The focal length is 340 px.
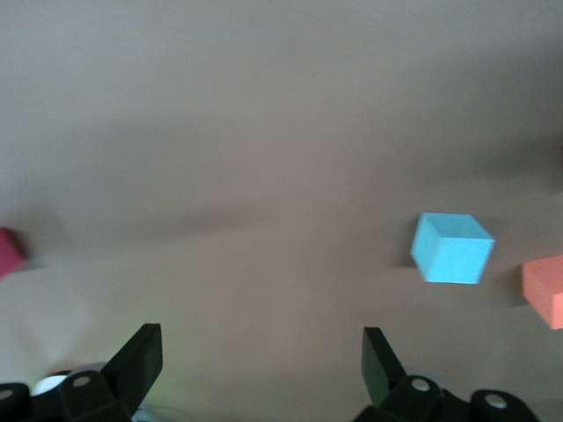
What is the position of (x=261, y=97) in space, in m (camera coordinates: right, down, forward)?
(-0.024, -0.125, 0.361)

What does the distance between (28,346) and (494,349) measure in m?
0.75

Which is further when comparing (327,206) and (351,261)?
(351,261)

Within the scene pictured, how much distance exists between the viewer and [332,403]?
1.954 ft

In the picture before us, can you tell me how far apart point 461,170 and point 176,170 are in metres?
0.33

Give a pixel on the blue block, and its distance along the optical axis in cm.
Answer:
(450, 249), 36.6 cm

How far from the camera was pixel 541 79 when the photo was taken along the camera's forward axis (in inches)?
13.54

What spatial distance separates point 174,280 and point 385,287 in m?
0.30

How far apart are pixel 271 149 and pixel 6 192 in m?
0.34

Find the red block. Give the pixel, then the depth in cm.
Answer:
[7,251], 45.9 cm

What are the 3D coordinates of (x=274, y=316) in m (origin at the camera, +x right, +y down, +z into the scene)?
(-0.015, 0.150, 0.506)

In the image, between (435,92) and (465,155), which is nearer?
(435,92)

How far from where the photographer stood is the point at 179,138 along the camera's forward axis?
0.39 meters

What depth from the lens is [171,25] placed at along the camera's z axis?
13.09 inches

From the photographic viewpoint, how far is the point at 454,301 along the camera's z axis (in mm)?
479

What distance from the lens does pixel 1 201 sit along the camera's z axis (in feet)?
1.42

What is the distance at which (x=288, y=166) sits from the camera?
396 mm

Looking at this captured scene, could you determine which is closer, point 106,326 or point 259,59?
point 259,59

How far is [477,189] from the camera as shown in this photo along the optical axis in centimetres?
40.1

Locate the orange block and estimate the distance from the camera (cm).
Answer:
(545, 291), 40.4 cm
